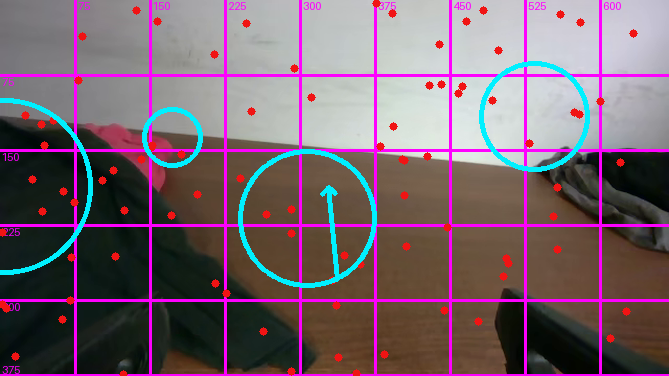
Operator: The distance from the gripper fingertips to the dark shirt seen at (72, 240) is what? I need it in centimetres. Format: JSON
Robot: {"value_cm": 31}
